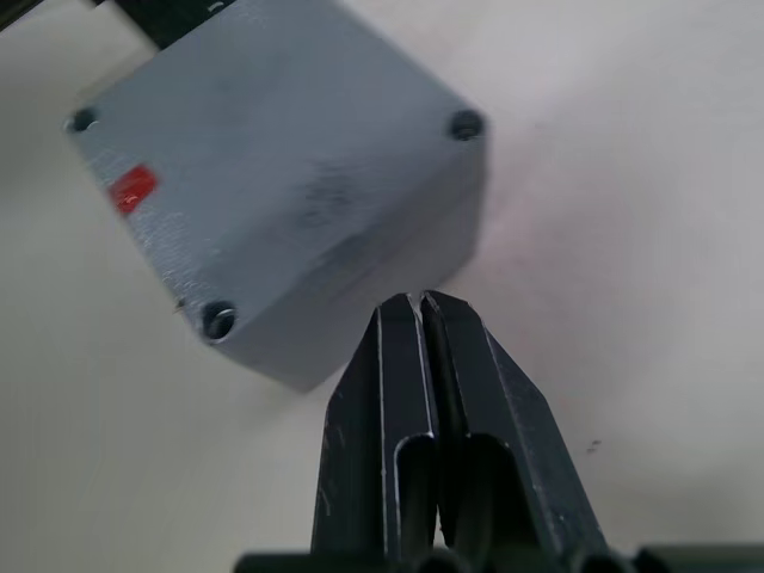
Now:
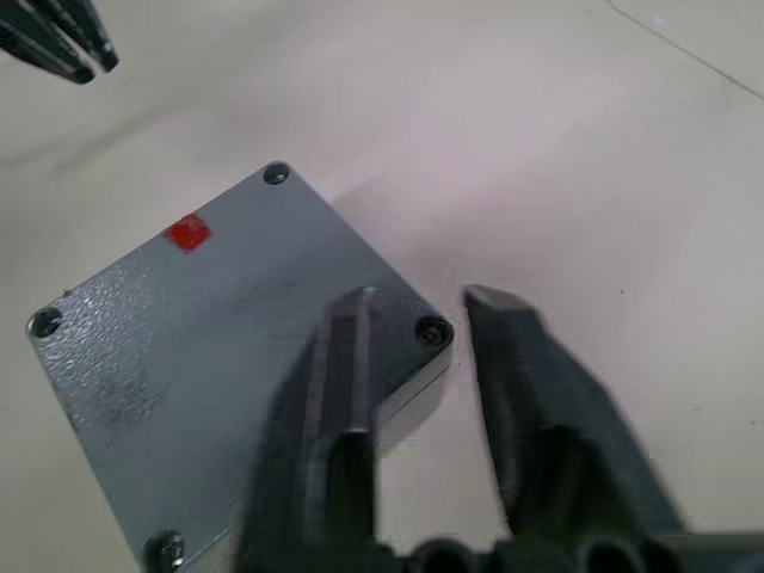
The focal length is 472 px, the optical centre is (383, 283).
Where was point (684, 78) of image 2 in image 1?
out of view
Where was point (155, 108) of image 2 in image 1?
out of view
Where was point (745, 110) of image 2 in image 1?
out of view
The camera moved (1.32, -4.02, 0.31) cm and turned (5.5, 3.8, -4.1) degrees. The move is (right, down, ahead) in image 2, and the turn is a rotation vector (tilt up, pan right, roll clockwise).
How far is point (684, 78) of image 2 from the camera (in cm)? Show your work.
Match in image 1: out of view, so can't triangulate
Estimated depth ≈ 19.9 cm
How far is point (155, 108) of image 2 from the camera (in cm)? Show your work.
Match in image 1: out of view, so can't triangulate
Estimated depth ≈ 21.2 cm
